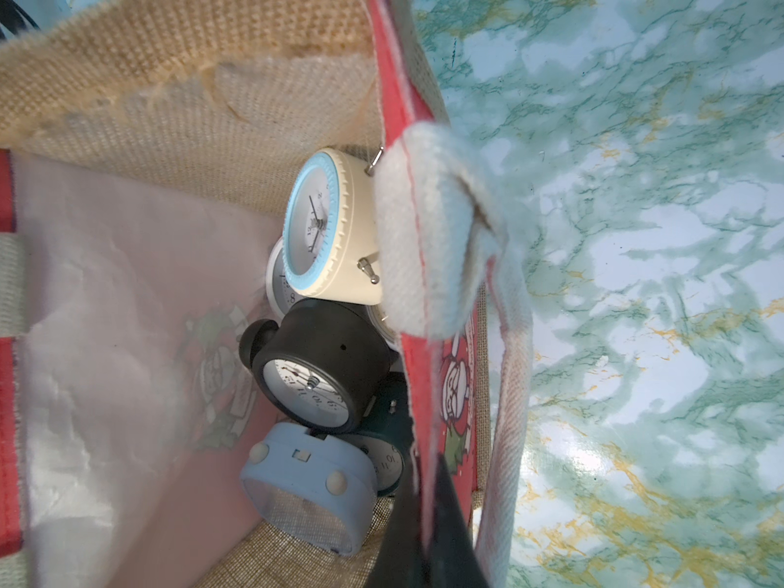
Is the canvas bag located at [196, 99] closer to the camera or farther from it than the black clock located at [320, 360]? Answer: Closer
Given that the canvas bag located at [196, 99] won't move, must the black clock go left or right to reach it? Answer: Left
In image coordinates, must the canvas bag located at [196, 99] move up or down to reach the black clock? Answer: Down
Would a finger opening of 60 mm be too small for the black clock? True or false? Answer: True
